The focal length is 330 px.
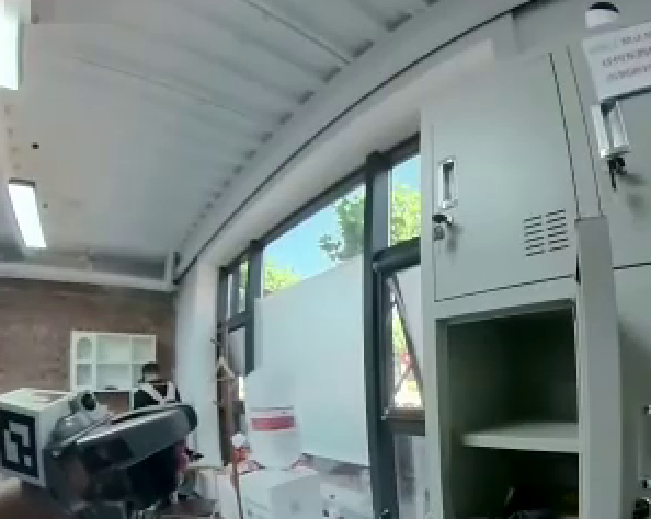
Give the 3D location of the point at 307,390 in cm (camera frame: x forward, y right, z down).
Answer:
(232.6, -16.3, 91.1)

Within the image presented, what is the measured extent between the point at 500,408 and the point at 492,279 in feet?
1.099

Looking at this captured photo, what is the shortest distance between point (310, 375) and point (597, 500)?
233.1cm

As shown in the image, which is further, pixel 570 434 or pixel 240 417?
pixel 240 417

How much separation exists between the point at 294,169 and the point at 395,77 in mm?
939

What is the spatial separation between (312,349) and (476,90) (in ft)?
6.658

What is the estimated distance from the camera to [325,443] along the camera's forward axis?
2.062 m

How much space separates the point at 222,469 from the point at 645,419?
356.4cm

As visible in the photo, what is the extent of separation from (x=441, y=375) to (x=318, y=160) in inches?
78.92

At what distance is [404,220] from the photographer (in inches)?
75.44

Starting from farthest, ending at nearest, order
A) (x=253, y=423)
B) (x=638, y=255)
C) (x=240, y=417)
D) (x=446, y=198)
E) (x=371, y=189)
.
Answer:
(x=240, y=417), (x=371, y=189), (x=253, y=423), (x=446, y=198), (x=638, y=255)

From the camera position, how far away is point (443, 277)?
1.864 feet

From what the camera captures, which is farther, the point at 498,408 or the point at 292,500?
the point at 292,500

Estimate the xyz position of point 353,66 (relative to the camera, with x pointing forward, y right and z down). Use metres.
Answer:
(1.954, 0.096, -1.113)

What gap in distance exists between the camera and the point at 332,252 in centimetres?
247.3

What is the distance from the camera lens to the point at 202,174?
316.2 cm

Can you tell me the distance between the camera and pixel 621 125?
0.367 metres

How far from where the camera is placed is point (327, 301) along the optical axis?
2316mm

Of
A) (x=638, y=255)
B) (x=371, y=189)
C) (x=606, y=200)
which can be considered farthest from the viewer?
(x=371, y=189)

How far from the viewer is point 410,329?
1799 millimetres

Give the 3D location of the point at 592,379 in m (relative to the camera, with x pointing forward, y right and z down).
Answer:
(0.144, 0.156, 0.066)

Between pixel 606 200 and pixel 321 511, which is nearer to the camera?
pixel 606 200

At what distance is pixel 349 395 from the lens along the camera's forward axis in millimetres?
1932
